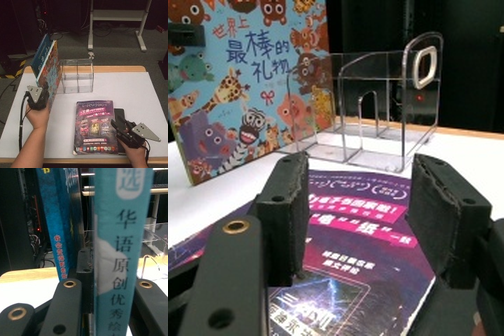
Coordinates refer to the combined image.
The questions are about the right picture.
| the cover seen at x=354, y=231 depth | 20.4 centimeters |
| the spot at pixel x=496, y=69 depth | 146.0 centimeters |
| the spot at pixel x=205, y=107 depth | 37.2 centimeters |
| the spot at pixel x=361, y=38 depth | 157.8 centimeters |
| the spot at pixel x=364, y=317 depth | 14.4 centimeters |
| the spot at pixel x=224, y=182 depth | 38.8 centimeters |
